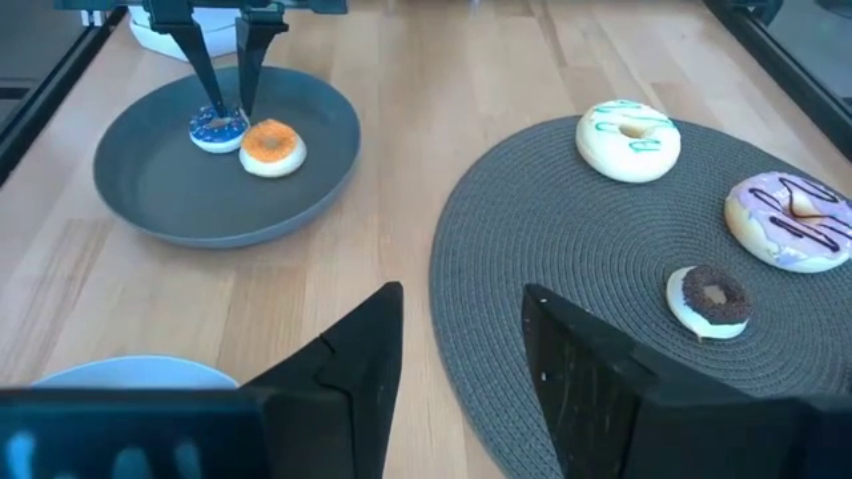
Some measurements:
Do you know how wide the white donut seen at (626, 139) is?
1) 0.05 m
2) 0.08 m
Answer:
2
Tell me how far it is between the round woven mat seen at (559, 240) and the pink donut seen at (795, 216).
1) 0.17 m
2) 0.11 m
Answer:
1
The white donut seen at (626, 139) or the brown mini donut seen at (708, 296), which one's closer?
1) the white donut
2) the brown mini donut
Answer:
2
